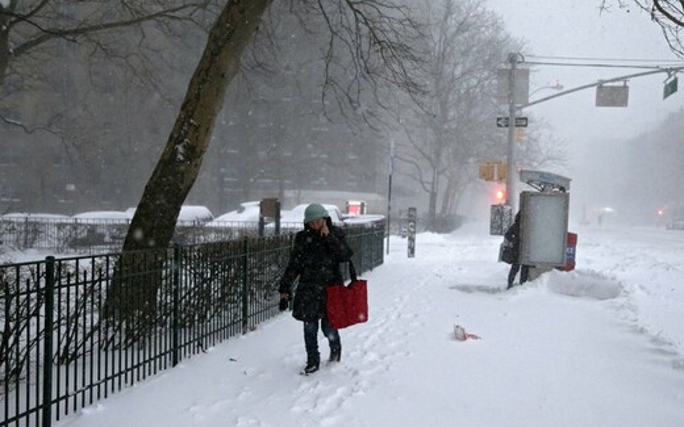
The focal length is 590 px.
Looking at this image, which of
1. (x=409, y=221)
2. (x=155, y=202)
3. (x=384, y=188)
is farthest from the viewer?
(x=384, y=188)

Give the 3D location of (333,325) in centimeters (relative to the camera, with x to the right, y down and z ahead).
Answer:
(-9, 111, 584)

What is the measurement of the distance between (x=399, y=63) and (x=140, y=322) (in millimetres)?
7393

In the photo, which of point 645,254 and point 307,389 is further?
point 645,254

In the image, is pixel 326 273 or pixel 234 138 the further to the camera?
pixel 234 138

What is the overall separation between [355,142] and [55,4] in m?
34.0

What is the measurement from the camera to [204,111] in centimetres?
776

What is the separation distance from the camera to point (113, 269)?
17.0ft

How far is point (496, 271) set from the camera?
15.5m

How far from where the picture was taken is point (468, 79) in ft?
123

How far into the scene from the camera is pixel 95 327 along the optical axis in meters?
5.25

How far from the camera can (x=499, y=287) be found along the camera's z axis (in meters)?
12.5

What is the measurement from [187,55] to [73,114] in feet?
29.5

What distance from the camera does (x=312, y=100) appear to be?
42429mm

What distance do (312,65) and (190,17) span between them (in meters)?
30.9

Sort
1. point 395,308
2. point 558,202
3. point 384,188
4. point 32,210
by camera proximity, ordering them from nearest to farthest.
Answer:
point 395,308 → point 558,202 → point 32,210 → point 384,188

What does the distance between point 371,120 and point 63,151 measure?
2313 centimetres

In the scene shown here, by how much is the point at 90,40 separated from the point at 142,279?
27.5 feet

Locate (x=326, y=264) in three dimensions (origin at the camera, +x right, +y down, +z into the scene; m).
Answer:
(-0.15, 0.51, 5.87)

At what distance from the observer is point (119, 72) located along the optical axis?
38833 mm

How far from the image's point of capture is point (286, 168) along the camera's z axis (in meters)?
45.3

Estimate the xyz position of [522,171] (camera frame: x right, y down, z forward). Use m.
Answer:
(3.81, -0.89, 12.63)

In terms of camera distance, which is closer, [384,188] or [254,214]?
[254,214]
